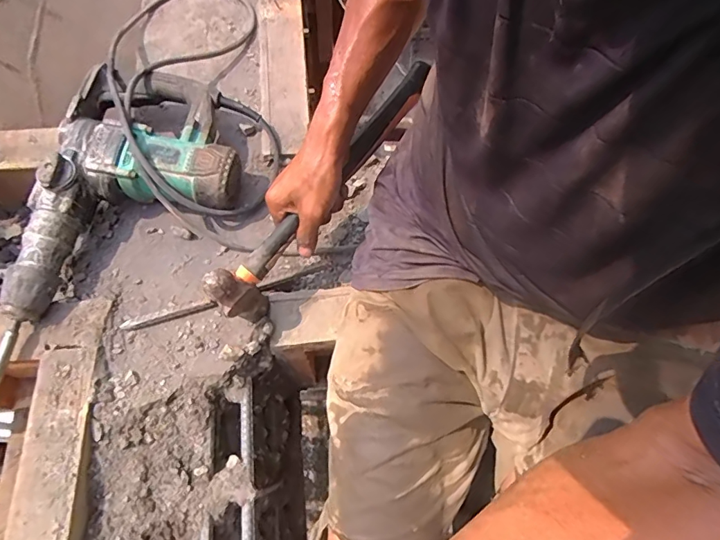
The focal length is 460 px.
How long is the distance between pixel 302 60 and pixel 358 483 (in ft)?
1.960

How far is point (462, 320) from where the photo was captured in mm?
425

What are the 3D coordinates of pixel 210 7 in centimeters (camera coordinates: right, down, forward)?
(-25.1, -44.0, 75.3)

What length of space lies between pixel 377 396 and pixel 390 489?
0.264ft

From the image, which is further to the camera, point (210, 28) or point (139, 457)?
point (210, 28)

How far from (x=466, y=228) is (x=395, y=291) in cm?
9.5

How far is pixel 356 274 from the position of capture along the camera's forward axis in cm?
48.0

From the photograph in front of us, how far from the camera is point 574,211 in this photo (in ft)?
0.921

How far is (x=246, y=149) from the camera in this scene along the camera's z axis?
65.1 centimetres

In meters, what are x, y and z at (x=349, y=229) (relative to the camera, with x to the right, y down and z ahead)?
(-0.014, -0.055, 0.619)

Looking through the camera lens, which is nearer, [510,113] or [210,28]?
[510,113]

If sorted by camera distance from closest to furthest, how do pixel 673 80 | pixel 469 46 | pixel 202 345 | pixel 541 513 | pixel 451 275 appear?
1. pixel 673 80
2. pixel 541 513
3. pixel 469 46
4. pixel 451 275
5. pixel 202 345

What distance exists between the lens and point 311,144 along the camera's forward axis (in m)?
0.465

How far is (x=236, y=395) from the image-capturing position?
55.3cm

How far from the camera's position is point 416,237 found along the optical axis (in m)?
0.441

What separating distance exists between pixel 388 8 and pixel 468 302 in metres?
0.283

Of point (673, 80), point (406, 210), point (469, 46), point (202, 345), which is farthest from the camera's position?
point (202, 345)

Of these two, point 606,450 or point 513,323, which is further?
point 513,323

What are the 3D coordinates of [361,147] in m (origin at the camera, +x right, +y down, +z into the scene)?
(0.001, -0.139, 0.517)

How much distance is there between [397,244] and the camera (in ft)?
1.457

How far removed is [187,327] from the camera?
55.1 centimetres

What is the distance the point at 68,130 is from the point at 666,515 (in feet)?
2.244

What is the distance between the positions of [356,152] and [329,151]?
0.213 feet
